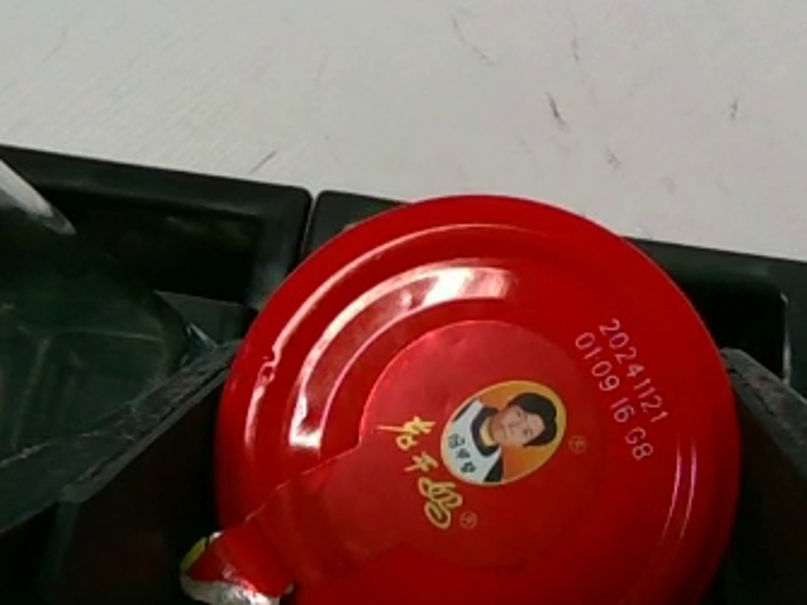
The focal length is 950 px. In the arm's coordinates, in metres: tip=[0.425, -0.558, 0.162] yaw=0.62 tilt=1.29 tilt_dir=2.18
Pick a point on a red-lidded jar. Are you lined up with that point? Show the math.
Red-lidded jar: pixel (480, 447)
Going straight down, the gripper lands at: (485, 368)
Error right in the image ≈ 0.000 m
Error up in the image ≈ -0.019 m
Image right, in the arm's axes = (cos(yaw), sin(yaw)) = (cos(0.62), sin(0.62)) = (0.814, 0.581)
Image up, in the arm's axes = (-sin(yaw), cos(yaw)) = (-0.581, 0.814)
Move = error right × image right + error up × image up = 0.000 × (0.814, 0.581) + (-0.019) × (-0.581, 0.814) = (0.011, -0.015) m
Target = tip + move = (0.425, -0.558) + (0.011, -0.015) = (0.436, -0.573) m
Length of the move = √(0.011² + (-0.015)²) = 0.019 m
Lined up (within 0.02 m)? 0.019 < 0.02, so yes
